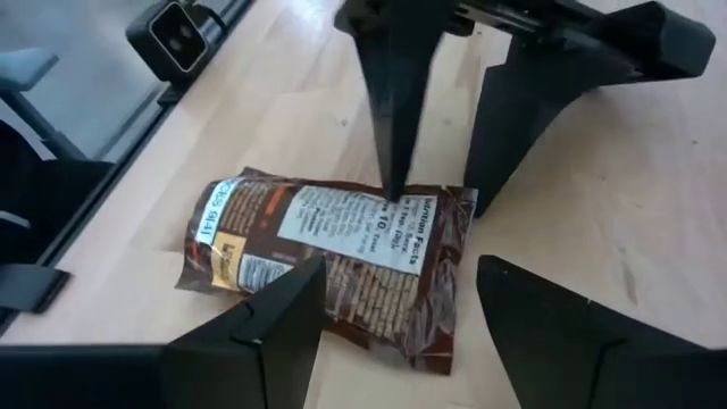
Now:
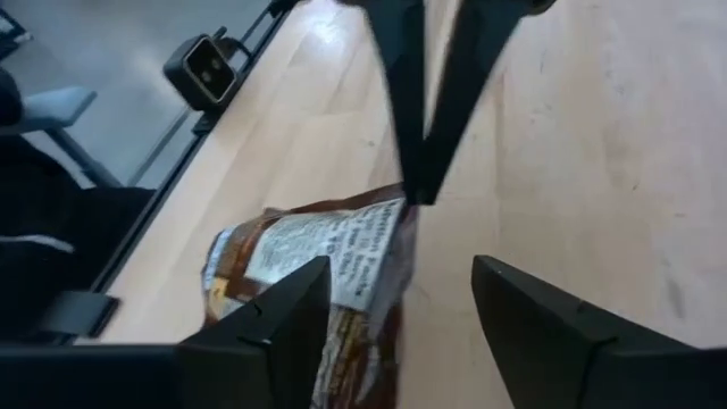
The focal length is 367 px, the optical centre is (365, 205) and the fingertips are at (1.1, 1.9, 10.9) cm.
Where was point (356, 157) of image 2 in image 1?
[327, 135]
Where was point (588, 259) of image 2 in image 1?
[551, 244]
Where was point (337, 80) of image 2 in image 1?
[314, 57]
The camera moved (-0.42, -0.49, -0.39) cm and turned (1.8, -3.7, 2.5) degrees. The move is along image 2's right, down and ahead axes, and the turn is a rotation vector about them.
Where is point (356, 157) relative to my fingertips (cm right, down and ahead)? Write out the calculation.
Match in image 1: (327, 135)
Lens distortion: small
Corrected for the turn = (327, 135) rotated by (-1.8, 3.7, -2.5) degrees = (348, 148)
Parallax in y = 148 − 157 = -9 px, too small to triangulate
Depth by eye ≈ 23.0 cm
Right of the camera = (x − centre x) × depth / focal length = (356 − 365) × 23.0 / 367 = -0.6 cm
Down from the camera = (y − centre y) × depth / focal length = (157 − 205) × 23.0 / 367 = -3.0 cm
Offset = (right, down, depth) − fingertips = (-0.6, -3.0, 23.0) − (1.1, 1.9, 10.9) = (-1.7, -4.9, 12.1) cm
Is that point where the fingertips would close? no
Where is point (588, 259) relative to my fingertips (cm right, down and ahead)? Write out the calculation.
Match in image 1: (551, 244)
Lens distortion: small
Corrected for the turn = (551, 244) rotated by (-1.8, 3.7, -2.5) degrees = (584, 248)
Parallax in y = 248 − 259 = -11 px
Pixels from centre = 248 − 205 = 43 px
Depth = (focal length × move down − pixels from centre × move ahead) / parallax = (367 × (-0.49) − 43 × (-0.39)) / (-11) = (-179.83 − (-16.77)) / (-11) = -163.06 / (-11) = 14.8 cm
Right of the camera = (x − centre x) × depth / focal length = (588 − 365) × 14.8 / 367 = 9.0 cm
Down from the camera = (y − centre y) × depth / focal length = (259 − 205) × 14.8 / 367 = 2.2 cm
Offset = (right, down, depth) − fingertips = (9.0, 2.2, 14.8) − (1.1, 1.9, 10.9) = (7.9, 0.3, 3.9) cm
Is that point where the fingertips would close? no
